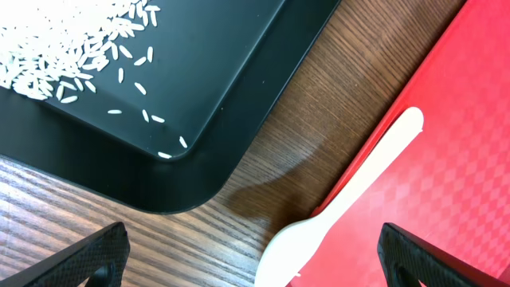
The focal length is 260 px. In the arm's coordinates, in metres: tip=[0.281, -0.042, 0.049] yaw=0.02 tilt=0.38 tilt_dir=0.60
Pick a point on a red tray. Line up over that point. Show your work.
Red tray: at (440, 192)
Going straight down, the gripper lands at: (220, 175)
Gap right in the picture ≈ 0.184 m
Gap up in the picture ≈ -0.035 m
Picture right, in the arm's axes = (cos(yaw), sin(yaw)) = (cos(0.02), sin(0.02)) = (1.000, 0.020)
Picture up, in the arm's axes = (-sin(yaw), cos(yaw)) = (-0.020, 1.000)
Move = gap right × picture right + gap up × picture up = 0.184 × (1.000, 0.020) + (-0.035) × (-0.020, 1.000) = (0.185, -0.031) m
Target = tip + move = (0.281, -0.042) + (0.185, -0.031) = (0.466, -0.073) m
Length of the move = √(0.185² + (-0.031)²) = 0.188 m
Lined up before the move (within 0.02 m)? 0.188 ≥ 0.02, so no
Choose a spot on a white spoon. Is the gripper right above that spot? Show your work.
White spoon: at (295, 243)
Going straight down, the gripper lands at: (220, 175)
Gap right in the picture ≈ 0.037 m
Gap up in the picture ≈ -0.036 m
Picture right, in the arm's axes = (cos(yaw), sin(yaw)) = (cos(0.02), sin(0.02)) = (1.000, 0.020)
Picture up, in the arm's axes = (-sin(yaw), cos(yaw)) = (-0.020, 1.000)
Move = gap right × picture right + gap up × picture up = 0.037 × (1.000, 0.020) + (-0.036) × (-0.020, 1.000) = (0.038, -0.035) m
Target = tip + move = (0.281, -0.042) + (0.038, -0.035) = (0.319, -0.077) m
Length of the move = √(0.038² + (-0.035)²) = 0.052 m
Lined up (within 0.02 m)? 0.052 ≥ 0.02, so no
